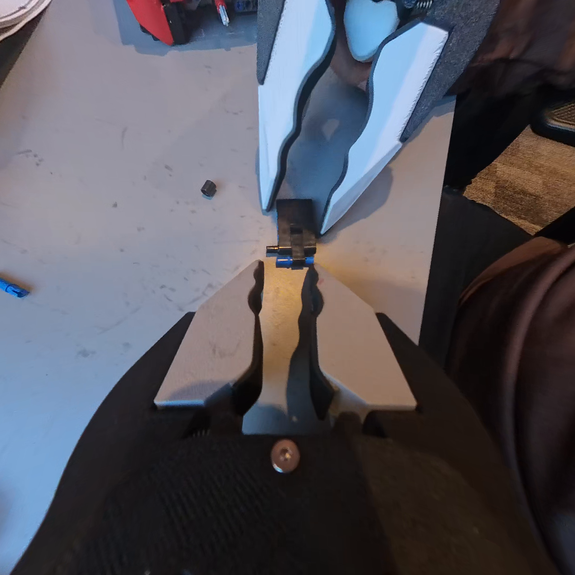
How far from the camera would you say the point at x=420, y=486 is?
46mm.

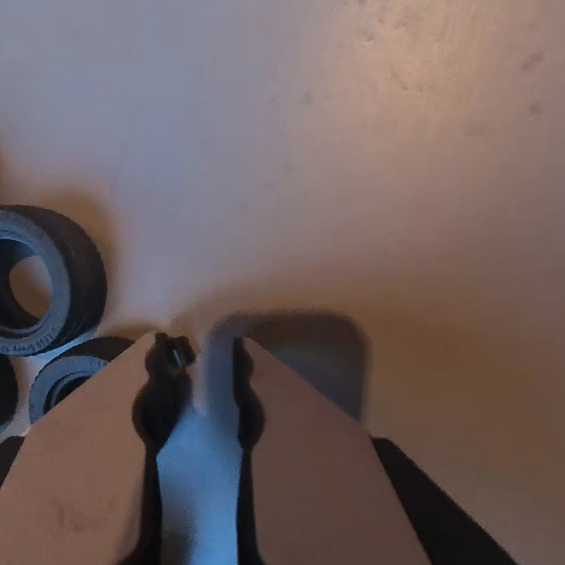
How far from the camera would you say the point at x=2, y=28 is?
150mm.

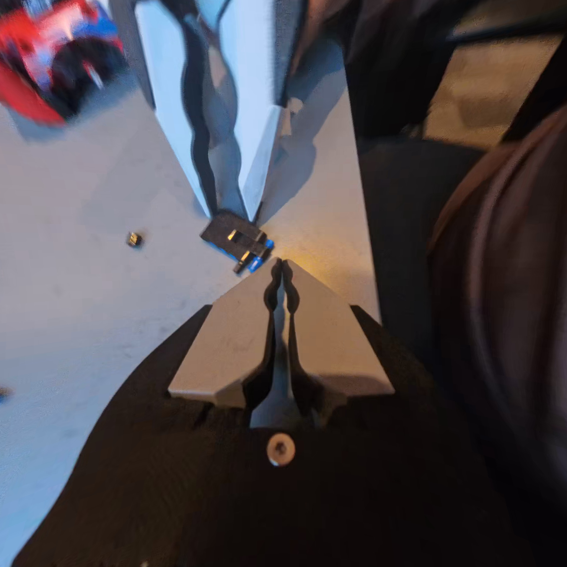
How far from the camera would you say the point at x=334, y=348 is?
77mm.

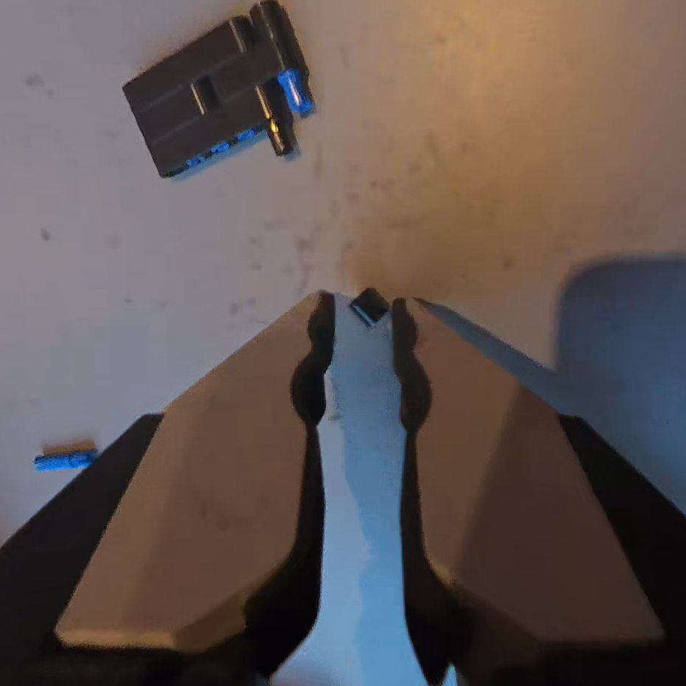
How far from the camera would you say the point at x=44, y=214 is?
185mm.

